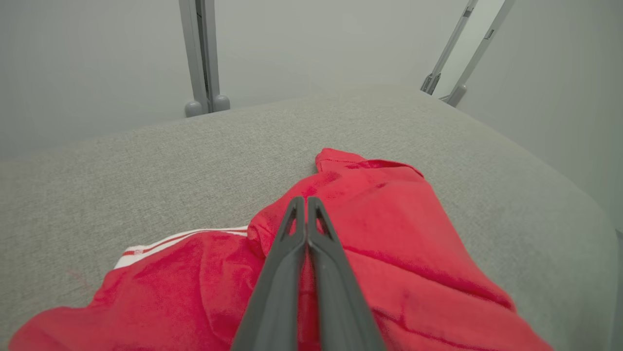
Operator: camera to the point at (474, 204) distance pls
Report lengths in cm.
Robot: 27.0 centimetres.
Operator: Does the point at (547, 86) fall at a range of less than 180 centimetres from the camera? Reply YES or NO.
Robot: YES.
Operator: Which of the point at (182, 313) and the point at (555, 174) is at the front, depth-wise?
Robot: The point at (182, 313).
Operator: Estimate depth: the point at (278, 68). Report lengths in cm.
Robot: 65.2 centimetres.
Operator: Which is closer: the point at (174, 320), the point at (316, 133)?
Robot: The point at (174, 320).
Operator: How far is the point at (174, 320) to the point at (555, 174) in cm?
Robot: 55.7 centimetres.
